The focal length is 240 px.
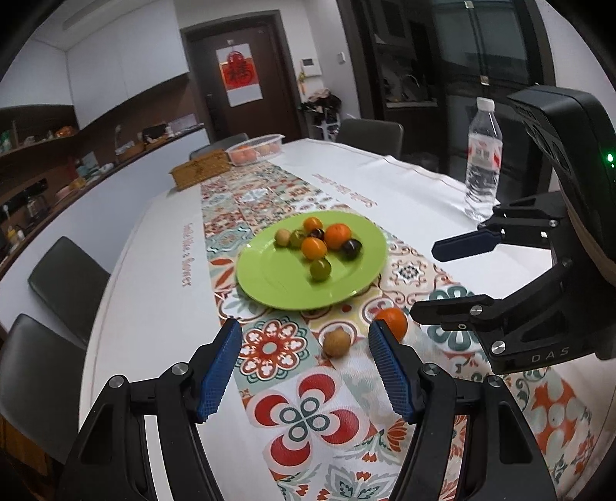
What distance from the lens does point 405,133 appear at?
6.333ft

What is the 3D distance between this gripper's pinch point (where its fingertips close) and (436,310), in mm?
79

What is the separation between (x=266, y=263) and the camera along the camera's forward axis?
0.355 meters

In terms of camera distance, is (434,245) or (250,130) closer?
(434,245)

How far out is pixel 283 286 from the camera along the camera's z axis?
311mm

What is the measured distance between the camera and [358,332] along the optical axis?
24.1 cm

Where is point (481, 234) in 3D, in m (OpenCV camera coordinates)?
(0.127, -0.020, 0.135)

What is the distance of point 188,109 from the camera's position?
5.128 feet

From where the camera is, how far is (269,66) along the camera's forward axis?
1.764 meters

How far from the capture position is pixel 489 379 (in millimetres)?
62

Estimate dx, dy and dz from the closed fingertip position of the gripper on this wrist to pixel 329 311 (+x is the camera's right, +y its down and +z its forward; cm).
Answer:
(2.8, 2.4, 14.1)

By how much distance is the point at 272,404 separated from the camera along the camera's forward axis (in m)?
0.195

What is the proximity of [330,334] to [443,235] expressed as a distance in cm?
25.7

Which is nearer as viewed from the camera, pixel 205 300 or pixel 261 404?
pixel 261 404

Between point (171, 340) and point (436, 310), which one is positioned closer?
point (436, 310)

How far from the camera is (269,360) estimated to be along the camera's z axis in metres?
0.236

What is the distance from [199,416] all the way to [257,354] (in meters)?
0.191

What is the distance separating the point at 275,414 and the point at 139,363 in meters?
0.216

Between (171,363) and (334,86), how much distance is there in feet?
7.827

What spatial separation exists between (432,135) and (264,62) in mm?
1944

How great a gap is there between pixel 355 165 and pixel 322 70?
6.419ft

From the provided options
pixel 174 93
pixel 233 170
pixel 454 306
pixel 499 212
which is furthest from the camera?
pixel 174 93

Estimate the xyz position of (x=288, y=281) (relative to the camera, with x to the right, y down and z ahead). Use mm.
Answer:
(-22, 26, 318)

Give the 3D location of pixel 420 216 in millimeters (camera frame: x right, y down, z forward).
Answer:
(209, -82, 388)

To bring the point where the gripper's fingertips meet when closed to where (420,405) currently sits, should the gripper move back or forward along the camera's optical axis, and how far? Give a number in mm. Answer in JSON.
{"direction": "back", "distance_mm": 69}

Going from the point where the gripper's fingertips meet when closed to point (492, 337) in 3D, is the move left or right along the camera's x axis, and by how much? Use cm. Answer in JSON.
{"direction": "right", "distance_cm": 8.9}

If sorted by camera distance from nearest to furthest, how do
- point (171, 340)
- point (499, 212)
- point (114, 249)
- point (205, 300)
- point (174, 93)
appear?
point (499, 212), point (171, 340), point (205, 300), point (114, 249), point (174, 93)
